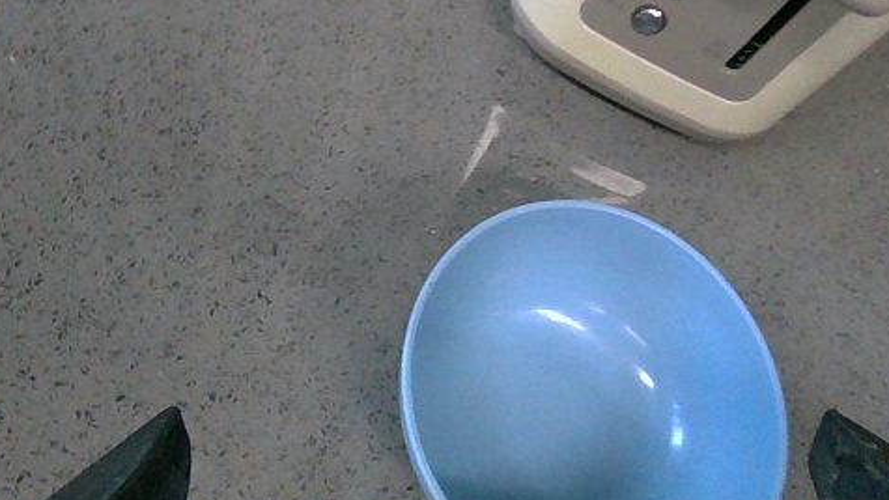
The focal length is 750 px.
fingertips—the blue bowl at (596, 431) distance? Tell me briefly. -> About 20.1 cm straight-line.
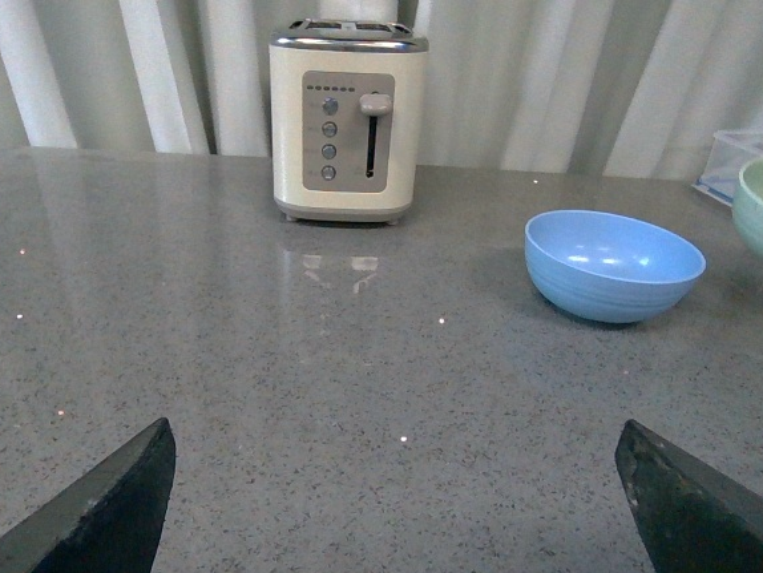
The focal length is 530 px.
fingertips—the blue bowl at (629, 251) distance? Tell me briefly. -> About 44.4 cm straight-line.
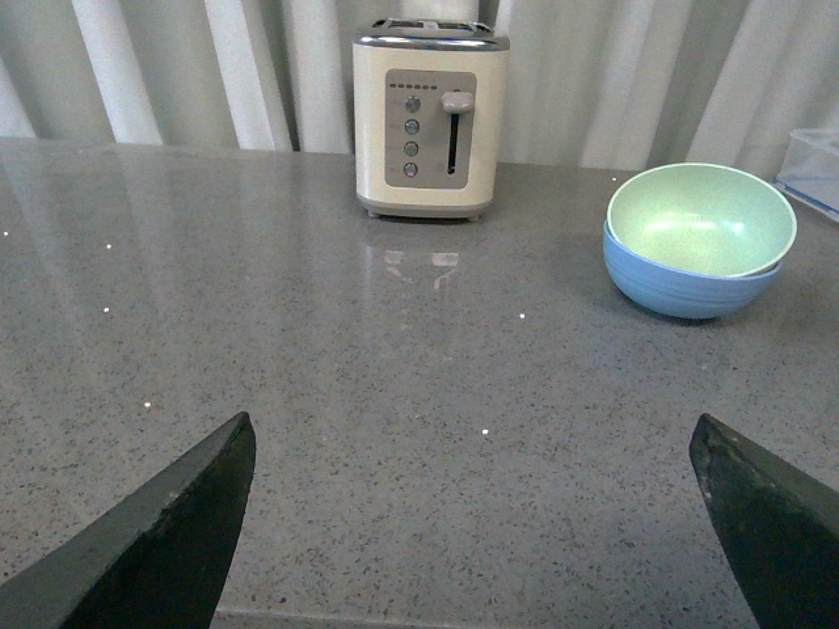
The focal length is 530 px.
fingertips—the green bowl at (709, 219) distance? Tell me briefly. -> About 44.8 cm straight-line.
